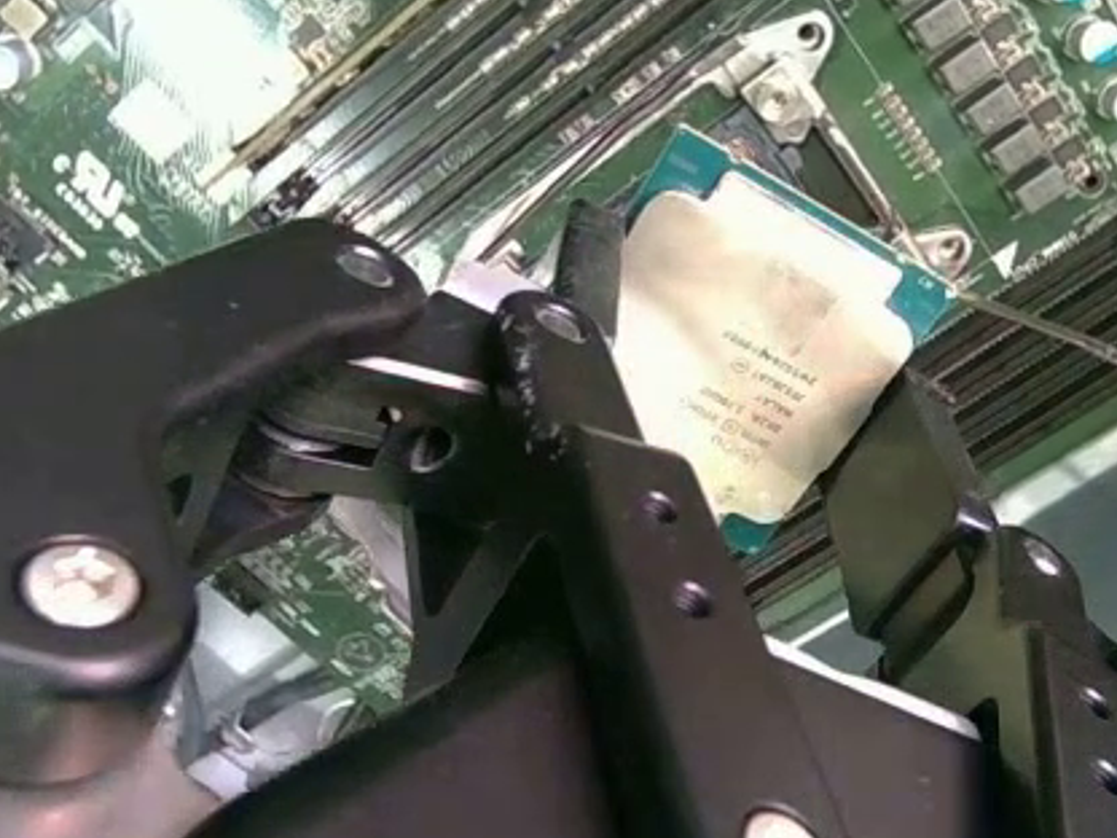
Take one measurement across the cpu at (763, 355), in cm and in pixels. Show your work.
Real span ≈ 4.2 cm
Opposite edges: (621, 245), (854, 426)
Apparent span = √((854 − 621)² + (426 − 245)²) = 295 px
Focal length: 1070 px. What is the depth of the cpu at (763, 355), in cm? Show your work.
Distance = focal length × real span ÷ apparent span = 1070 × 4.2 ÷ 295 = 15.2 cm
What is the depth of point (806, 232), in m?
0.14
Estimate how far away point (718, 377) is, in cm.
14.7
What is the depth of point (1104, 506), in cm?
24.5
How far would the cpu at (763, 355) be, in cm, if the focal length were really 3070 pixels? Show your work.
Distance = focal length × real span ÷ apparent span = 3070 × 4.2 ÷ 295 = 43.7 cm
